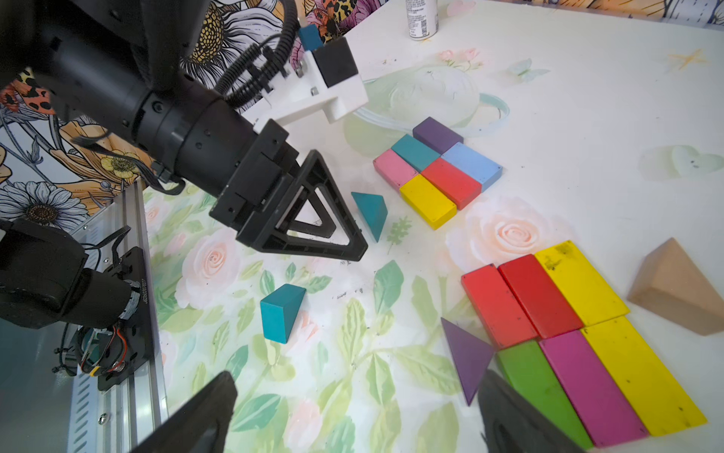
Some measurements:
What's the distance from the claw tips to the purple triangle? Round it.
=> ~12 centimetres
